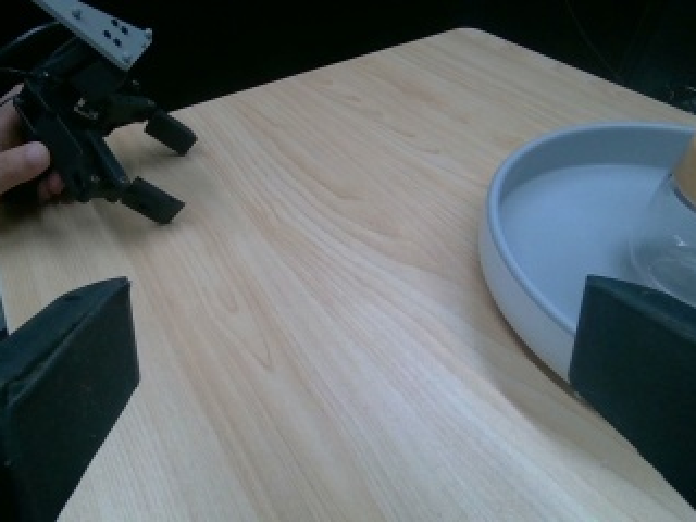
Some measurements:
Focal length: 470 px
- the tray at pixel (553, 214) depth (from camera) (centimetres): 34.8
